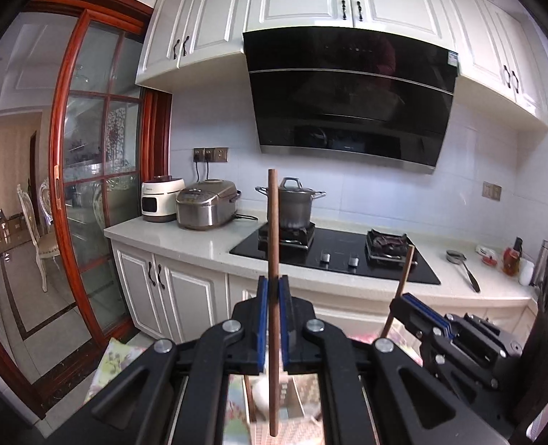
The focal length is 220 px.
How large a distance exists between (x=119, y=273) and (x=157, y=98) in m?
1.19

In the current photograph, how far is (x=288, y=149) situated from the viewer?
1134 mm

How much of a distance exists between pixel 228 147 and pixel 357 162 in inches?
29.13

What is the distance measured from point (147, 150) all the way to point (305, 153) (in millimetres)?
1056

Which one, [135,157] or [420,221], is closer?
[420,221]

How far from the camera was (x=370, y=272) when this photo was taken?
70.5 cm

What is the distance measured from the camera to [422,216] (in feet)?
3.38

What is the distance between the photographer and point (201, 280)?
822mm

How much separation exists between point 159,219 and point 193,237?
0.31 m

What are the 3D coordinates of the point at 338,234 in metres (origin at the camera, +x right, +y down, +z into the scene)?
(0.315, 0.056, 1.057)

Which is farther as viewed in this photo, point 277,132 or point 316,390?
point 277,132

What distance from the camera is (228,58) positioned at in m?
0.80

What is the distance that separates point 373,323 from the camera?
655mm

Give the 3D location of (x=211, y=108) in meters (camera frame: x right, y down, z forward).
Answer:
(-0.386, -0.717, 1.223)

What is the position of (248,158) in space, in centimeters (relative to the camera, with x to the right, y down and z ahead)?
(-14.9, -37.1, 124.0)

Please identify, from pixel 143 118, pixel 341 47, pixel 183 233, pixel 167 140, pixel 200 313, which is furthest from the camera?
pixel 167 140

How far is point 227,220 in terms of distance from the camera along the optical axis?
3.690 ft

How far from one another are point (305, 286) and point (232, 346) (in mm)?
626

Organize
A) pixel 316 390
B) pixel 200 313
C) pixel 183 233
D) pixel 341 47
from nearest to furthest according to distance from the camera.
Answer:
pixel 316 390, pixel 341 47, pixel 200 313, pixel 183 233

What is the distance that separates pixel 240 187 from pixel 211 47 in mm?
815

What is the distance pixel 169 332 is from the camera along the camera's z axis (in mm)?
1021

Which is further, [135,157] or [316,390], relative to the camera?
[135,157]

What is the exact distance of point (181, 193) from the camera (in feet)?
3.33
